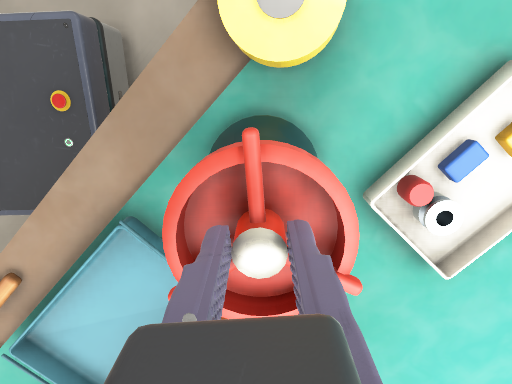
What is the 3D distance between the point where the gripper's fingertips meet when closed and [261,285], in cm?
4.6

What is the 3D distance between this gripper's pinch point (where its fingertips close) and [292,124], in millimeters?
166

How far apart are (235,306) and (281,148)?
0.311ft

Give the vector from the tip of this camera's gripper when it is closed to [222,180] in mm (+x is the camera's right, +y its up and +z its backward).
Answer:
(-20, 30, -13)

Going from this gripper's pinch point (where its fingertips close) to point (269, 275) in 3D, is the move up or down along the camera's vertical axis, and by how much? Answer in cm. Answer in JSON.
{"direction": "down", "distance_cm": 1.8}

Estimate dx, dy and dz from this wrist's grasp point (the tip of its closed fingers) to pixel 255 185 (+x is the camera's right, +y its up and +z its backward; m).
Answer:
(-0.002, 0.026, 0.010)

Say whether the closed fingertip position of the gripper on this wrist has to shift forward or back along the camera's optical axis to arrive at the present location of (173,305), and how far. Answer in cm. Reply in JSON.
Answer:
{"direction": "back", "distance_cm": 6.3}

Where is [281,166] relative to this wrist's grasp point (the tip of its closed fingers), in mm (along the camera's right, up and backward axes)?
(12, 37, -10)

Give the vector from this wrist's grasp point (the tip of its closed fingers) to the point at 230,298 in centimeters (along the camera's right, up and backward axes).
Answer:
(-1.6, -3.9, -2.6)

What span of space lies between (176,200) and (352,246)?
9.3 centimetres

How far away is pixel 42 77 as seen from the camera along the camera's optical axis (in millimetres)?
763

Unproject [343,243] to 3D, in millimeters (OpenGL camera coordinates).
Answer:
(46, -27, -172)

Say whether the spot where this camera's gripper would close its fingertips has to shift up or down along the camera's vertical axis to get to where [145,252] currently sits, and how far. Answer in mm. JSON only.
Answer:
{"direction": "down", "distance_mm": 43}

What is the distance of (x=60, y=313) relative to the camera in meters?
0.388

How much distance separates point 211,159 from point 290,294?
9.5 cm

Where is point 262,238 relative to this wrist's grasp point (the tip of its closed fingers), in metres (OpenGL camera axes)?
(0.002, 0.001, 0.011)

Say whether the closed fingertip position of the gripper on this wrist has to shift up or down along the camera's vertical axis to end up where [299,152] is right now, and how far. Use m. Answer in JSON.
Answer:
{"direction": "up", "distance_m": 0.042}

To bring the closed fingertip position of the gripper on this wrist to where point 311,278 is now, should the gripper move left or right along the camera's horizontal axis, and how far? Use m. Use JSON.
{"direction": "right", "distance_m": 0.017}

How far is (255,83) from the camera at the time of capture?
0.309 metres

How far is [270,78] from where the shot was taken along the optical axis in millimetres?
307
